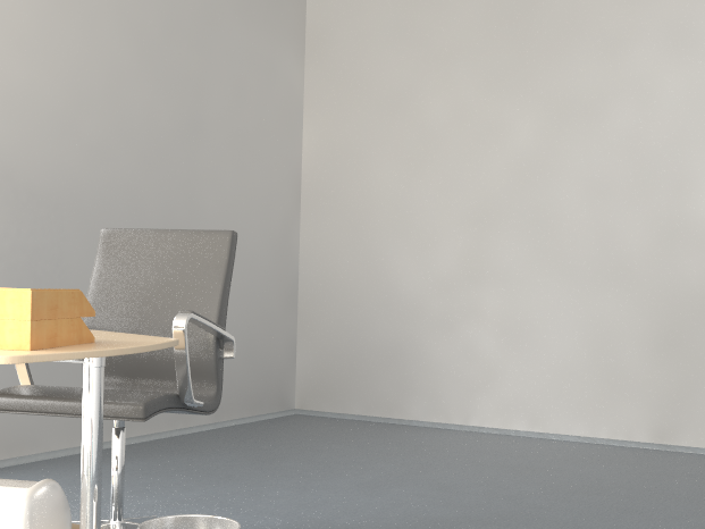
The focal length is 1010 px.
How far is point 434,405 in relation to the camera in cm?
634

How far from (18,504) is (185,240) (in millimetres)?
1468

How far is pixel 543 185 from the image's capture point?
19.8ft

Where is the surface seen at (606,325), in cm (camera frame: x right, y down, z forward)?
(149, 35, 582)

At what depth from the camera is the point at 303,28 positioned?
6868 millimetres

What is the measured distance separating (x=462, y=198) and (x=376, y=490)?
2.52 m

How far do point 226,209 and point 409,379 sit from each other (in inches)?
62.2

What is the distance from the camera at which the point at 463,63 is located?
632 cm

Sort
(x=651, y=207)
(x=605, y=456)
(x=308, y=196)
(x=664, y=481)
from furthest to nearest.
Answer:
1. (x=308, y=196)
2. (x=651, y=207)
3. (x=605, y=456)
4. (x=664, y=481)

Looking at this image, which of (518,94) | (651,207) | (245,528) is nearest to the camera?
(245,528)

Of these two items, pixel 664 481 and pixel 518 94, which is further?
pixel 518 94

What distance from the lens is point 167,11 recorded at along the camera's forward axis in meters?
5.64

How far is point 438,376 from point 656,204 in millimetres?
1702

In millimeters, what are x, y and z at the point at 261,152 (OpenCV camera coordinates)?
(-573, -706, 6448)

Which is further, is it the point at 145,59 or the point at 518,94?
the point at 518,94

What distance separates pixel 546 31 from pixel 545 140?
65 centimetres

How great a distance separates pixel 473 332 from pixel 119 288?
3249 mm

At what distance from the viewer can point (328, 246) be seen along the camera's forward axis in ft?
22.1

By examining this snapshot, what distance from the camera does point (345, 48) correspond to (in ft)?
22.1

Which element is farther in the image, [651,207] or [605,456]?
[651,207]

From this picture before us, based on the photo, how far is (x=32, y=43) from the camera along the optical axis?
15.7ft

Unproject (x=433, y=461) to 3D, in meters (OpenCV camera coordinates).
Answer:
(0.41, 1.00, 5.05)

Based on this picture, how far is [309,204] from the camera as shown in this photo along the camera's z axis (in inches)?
269
